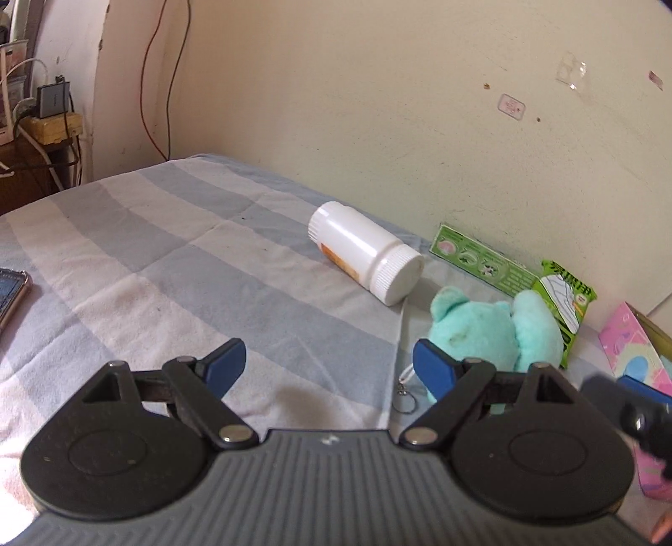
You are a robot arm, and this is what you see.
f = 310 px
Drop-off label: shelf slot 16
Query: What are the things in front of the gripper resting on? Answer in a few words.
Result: A grey and white striped bedsheet
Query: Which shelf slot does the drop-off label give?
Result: The label gives shelf slot 16.
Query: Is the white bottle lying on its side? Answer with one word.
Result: Yes
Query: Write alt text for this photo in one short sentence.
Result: A black gripper faces a white bottle, a teal plush item and some colourful packages on a striped sheet beside a wall.
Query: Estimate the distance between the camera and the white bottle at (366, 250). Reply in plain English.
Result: Around 235 mm.
